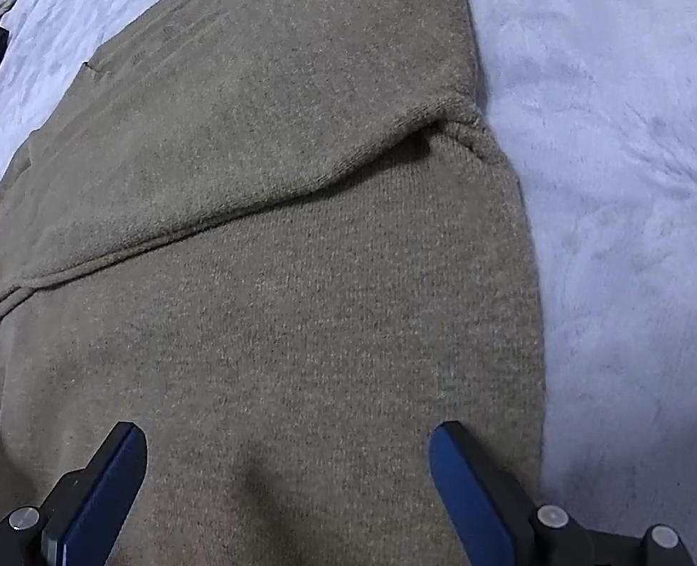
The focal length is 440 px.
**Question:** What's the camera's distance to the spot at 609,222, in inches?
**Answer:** 4.6 inches.

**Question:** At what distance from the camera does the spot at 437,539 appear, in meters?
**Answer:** 0.111 meters.

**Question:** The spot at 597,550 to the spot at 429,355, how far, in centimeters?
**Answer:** 7.6 centimeters.

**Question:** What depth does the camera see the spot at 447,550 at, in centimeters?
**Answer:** 10.9 centimeters.

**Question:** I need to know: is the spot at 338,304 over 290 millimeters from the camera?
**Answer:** Nope.

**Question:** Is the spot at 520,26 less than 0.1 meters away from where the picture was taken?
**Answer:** Nope.

